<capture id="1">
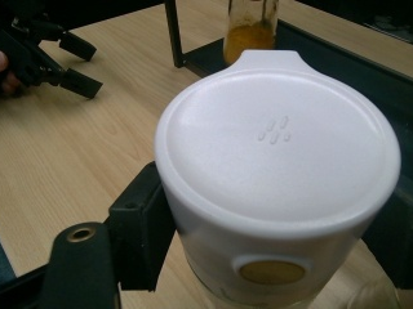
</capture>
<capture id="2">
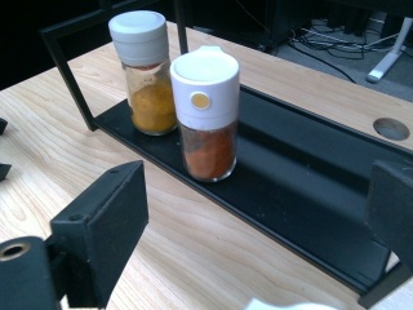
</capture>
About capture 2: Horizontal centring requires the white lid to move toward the right.
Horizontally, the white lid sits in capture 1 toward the right.
